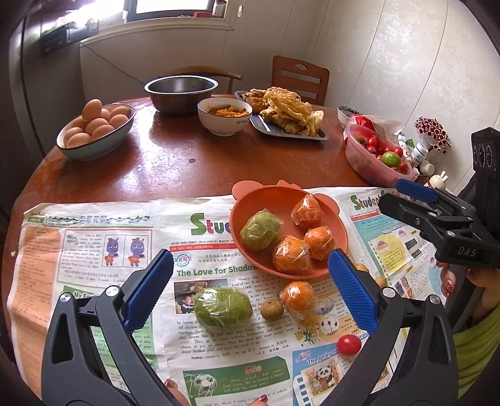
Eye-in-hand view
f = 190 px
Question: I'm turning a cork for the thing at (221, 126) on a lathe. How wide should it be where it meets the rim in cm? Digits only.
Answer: 11

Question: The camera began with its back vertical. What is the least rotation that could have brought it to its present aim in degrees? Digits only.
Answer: 48

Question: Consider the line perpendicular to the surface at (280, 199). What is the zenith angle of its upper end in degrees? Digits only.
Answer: 40

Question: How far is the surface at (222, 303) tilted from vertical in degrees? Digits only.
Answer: 74

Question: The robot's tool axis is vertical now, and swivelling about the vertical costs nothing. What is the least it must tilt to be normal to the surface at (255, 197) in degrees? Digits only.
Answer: 45

